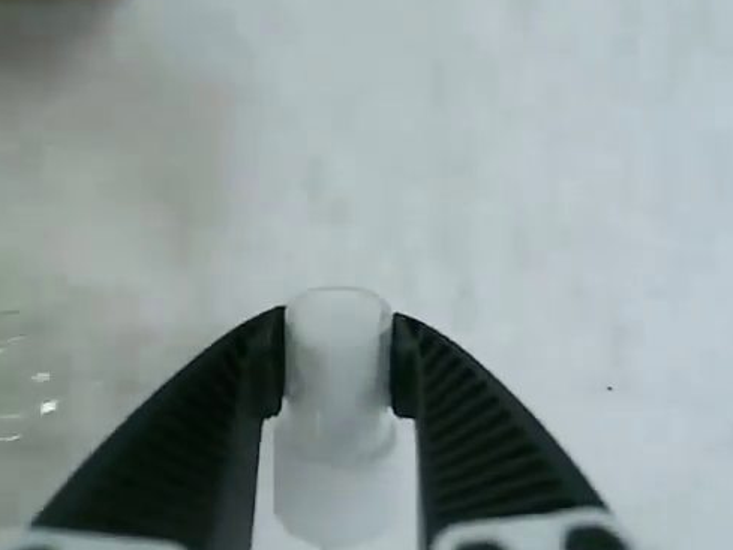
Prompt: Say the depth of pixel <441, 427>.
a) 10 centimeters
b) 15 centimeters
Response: a

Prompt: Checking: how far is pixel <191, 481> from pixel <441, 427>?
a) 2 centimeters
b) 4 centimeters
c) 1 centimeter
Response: b

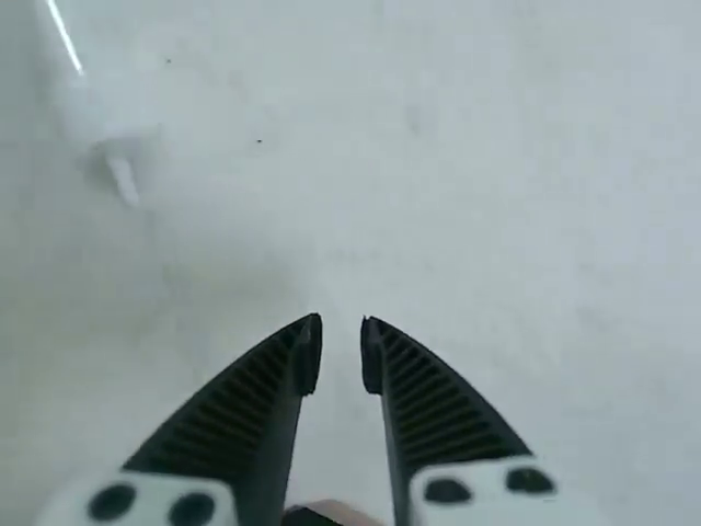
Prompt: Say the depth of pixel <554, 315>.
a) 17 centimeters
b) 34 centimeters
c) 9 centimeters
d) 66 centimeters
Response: a

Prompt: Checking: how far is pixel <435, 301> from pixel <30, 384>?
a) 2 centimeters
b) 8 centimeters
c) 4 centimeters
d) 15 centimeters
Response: d

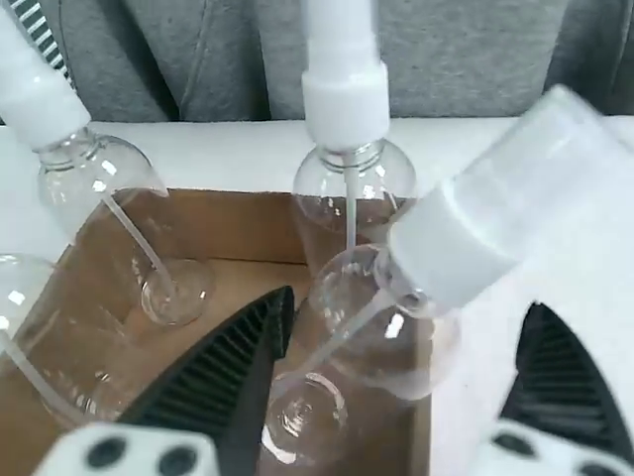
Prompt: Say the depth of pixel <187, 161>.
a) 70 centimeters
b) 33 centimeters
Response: b

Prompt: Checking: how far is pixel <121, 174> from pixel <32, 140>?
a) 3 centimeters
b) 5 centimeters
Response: a

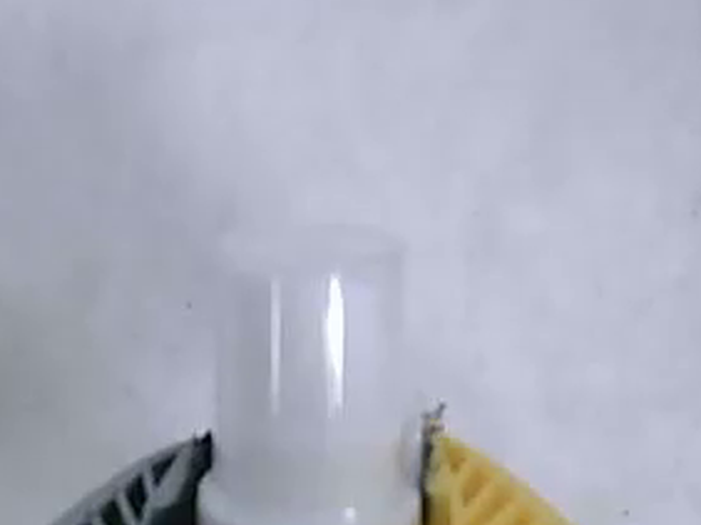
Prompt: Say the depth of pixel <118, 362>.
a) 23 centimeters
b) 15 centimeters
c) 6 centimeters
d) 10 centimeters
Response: b

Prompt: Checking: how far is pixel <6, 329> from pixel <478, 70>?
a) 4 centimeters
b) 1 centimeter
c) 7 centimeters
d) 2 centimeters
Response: c

